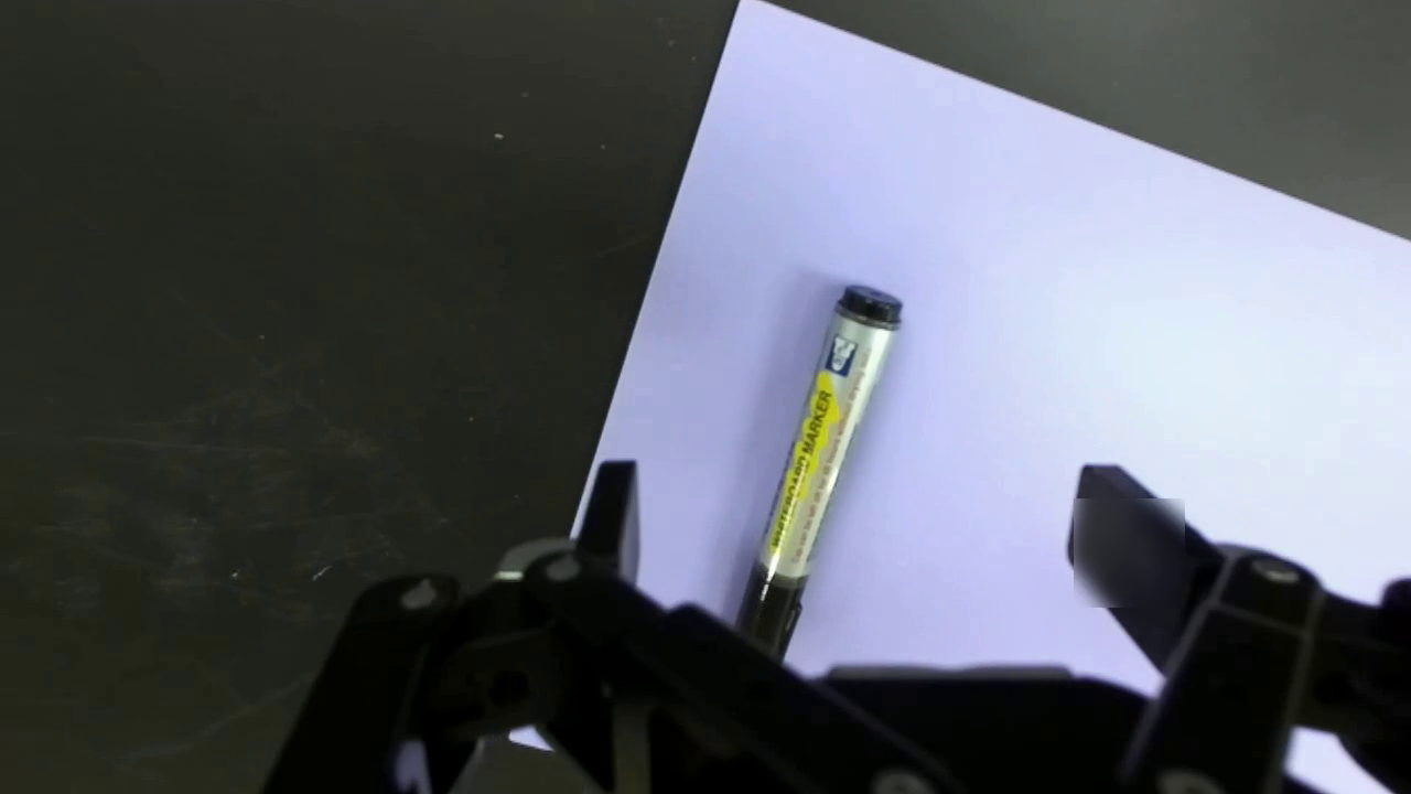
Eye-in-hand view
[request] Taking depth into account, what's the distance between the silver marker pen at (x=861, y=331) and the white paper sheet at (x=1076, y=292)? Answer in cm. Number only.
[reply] 6.6
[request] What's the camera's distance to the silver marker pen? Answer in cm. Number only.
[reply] 21.8
